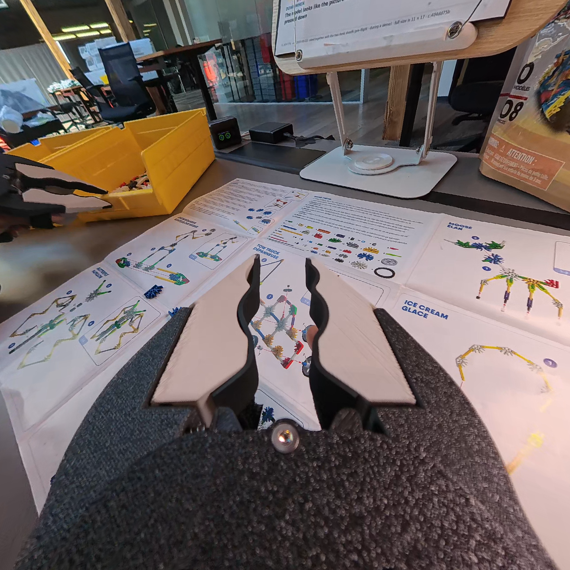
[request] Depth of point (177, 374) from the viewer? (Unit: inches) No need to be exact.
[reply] 3
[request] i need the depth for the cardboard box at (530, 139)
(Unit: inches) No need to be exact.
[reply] 11
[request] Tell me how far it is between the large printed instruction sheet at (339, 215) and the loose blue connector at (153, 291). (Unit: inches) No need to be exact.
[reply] 10
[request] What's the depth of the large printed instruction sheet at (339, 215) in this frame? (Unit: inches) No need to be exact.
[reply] 13
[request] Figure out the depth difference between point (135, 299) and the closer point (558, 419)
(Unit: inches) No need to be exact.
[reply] 5
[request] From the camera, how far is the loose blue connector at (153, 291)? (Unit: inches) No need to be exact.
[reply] 11
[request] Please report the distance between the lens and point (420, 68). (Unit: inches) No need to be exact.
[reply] 59
